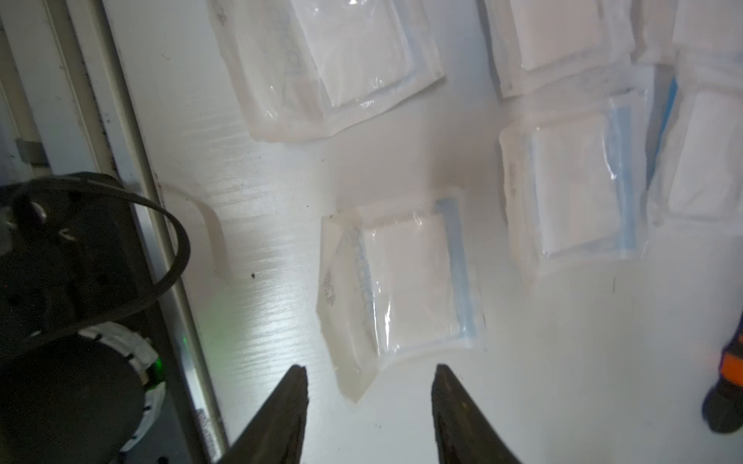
> The gripper tips — how far from the gauze packet at (401, 277) (mm)? Answer in JSON.
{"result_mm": 75}
